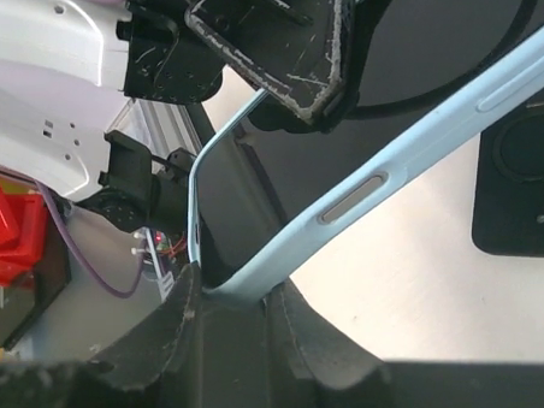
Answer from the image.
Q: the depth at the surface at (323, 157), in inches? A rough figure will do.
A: About 5 inches.
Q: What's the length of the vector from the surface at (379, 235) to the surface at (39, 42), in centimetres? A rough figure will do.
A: approx 29 centimetres
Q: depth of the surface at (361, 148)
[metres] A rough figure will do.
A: That's 0.13 metres.
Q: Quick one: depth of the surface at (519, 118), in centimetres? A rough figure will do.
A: The surface at (519, 118) sits about 34 centimetres away.
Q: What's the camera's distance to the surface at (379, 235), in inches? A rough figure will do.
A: Close to 16 inches.
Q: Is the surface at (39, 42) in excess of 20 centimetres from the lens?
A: Yes.
